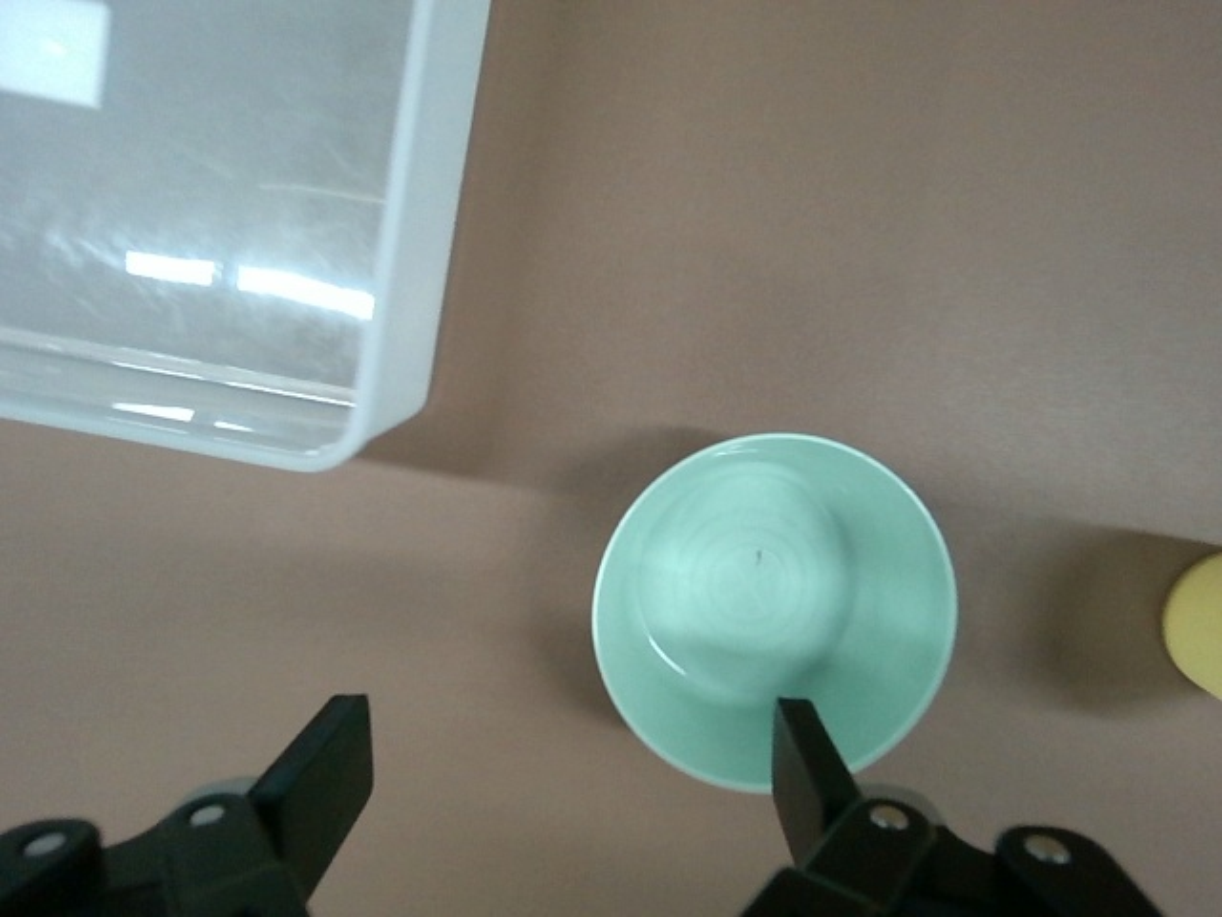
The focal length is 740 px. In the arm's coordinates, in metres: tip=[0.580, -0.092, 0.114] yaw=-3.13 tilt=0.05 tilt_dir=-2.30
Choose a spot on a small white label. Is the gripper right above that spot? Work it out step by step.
Small white label: at (52, 39)
Going straight down, the gripper lands at: (581, 612)
Error right in the picture ≈ -0.181 m
Error up in the picture ≈ 0.210 m
Picture right, in the arm's axes = (cos(yaw), sin(yaw)) = (cos(-3.13), sin(-3.13)) = (-1.000, -0.012)
Picture up, in the arm's axes = (-sin(yaw), cos(yaw)) = (0.012, -1.000)
Move = error right × picture right + error up × picture up = -0.181 × (-1.000, -0.012) + 0.210 × (0.012, -1.000) = (0.184, -0.208) m
Goal = tip + move = (0.580, -0.092) + (0.184, -0.208) = (0.764, -0.300) m
Length of the move = √(0.184² + (-0.208)²) = 0.278 m
Lined up (within 0.02 m)? 0.278 ≥ 0.02, so no
